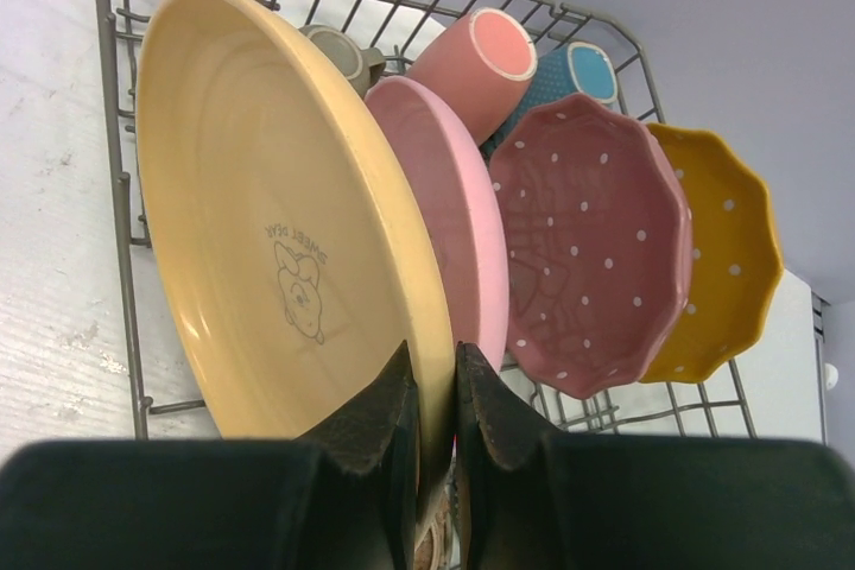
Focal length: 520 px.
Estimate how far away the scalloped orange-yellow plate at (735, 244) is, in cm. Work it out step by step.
Real span ~ 16.1 cm
Opposite edges: (711, 375), (717, 136)
Span in the image = sqrt((717 - 711)**2 + (375 - 136)**2) = 239 px
Depth = focal length * real span / span in the image = 520 * 16.1 / 239 = 35.0 cm
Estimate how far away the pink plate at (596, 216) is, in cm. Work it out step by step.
Real span ~ 17.9 cm
Opposite edges: (580, 93), (610, 385)
Span in the image = sqrt((610 - 580)**2 + (385 - 93)**2) = 294 px
Depth = focal length * real span / span in the image = 520 * 17.9 / 294 = 31.7 cm
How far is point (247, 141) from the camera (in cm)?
19.1
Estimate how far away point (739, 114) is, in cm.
50.7
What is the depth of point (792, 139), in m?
0.518
